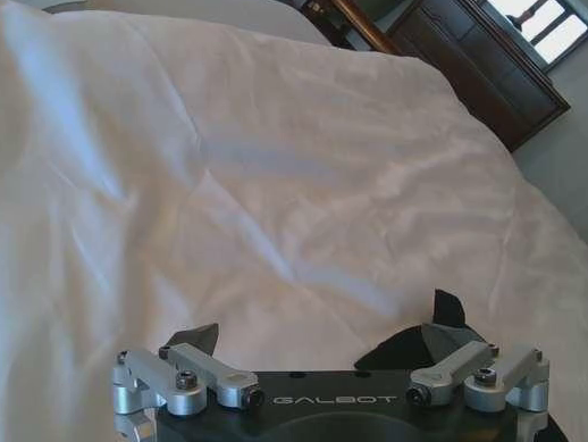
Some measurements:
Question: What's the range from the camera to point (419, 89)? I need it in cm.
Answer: 117.6 centimeters

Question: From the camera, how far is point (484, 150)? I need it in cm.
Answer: 114.2 centimeters

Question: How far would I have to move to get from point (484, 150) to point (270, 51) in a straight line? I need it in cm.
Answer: 78.9 centimeters

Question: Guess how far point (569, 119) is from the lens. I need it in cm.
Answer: 302.1 centimeters

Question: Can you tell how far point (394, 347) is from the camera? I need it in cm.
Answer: 34.3 centimeters

